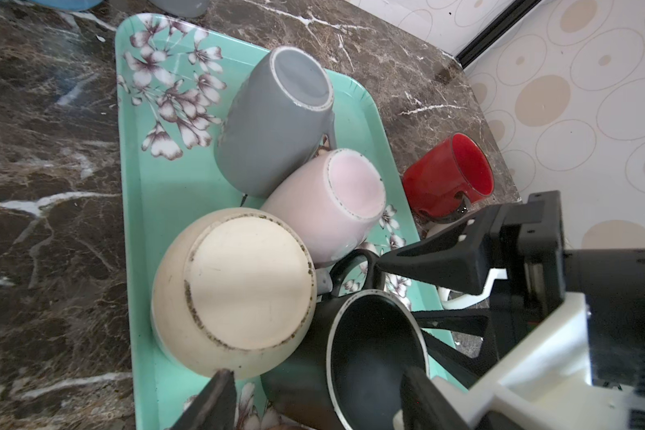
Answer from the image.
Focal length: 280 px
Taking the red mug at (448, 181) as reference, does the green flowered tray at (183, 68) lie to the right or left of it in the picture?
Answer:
Left.
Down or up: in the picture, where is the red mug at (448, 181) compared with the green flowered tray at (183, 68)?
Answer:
Down.
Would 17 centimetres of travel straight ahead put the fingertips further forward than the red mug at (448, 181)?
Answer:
Nope.
